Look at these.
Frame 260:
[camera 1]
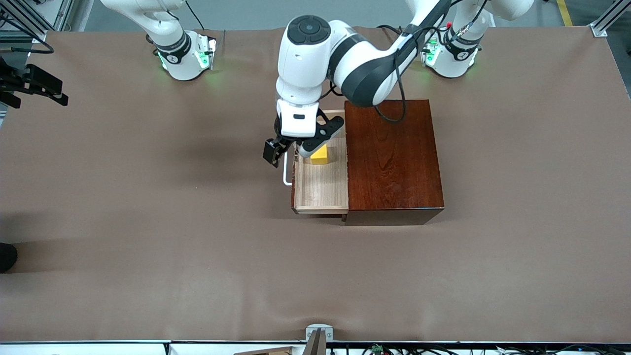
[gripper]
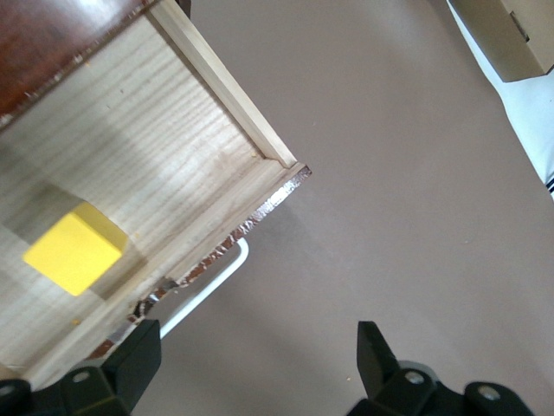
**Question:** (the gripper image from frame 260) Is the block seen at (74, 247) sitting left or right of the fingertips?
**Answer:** left

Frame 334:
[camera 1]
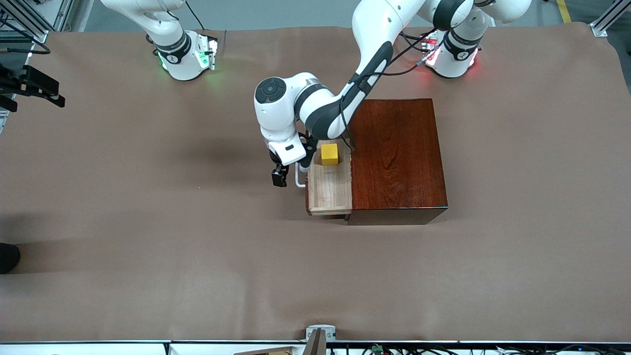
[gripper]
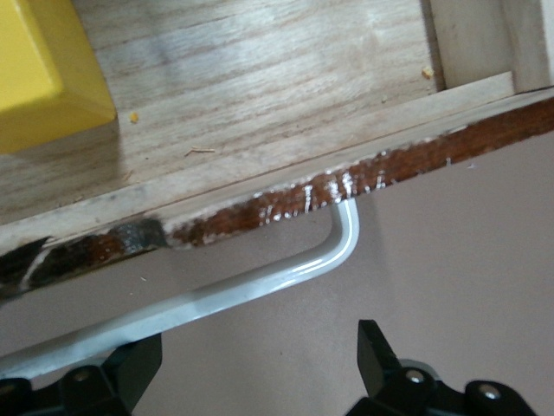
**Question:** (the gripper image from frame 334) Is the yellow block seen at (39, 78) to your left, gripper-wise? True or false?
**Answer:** true

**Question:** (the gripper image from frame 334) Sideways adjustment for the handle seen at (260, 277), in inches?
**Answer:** right: 0.1

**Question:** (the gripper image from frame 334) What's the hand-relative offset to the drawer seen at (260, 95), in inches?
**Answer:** right: 0.1; up: 4.5; back: 0.4

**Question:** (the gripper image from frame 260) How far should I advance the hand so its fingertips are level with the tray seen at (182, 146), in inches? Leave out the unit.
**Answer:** 6.0

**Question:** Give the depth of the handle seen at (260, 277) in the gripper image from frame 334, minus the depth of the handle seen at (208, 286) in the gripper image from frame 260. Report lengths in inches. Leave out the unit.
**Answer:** -7.0

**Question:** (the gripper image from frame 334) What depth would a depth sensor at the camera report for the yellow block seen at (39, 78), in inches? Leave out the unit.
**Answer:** 3.6

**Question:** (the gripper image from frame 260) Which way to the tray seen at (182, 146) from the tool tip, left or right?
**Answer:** left

